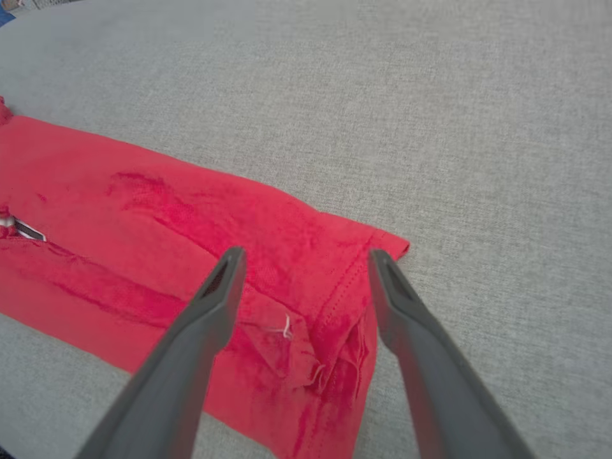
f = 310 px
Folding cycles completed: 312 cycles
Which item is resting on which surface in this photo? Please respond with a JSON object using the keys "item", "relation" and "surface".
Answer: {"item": "red fabric item", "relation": "on", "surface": "grey textured surface"}
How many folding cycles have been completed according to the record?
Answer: A total of 312 cycles have been completed.
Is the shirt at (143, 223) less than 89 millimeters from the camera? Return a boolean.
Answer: false
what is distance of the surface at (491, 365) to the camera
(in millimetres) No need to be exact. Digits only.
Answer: 145
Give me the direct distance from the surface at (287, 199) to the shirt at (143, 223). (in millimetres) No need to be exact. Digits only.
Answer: 95
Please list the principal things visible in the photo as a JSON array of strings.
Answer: ["red fabric item", "grey textured surface", "two dark gripper fingers"]
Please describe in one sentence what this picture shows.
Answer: The picture shows a red fabric item lying on a grey textured surface, with two dark gripper fingers extending into view from the bottom edge.
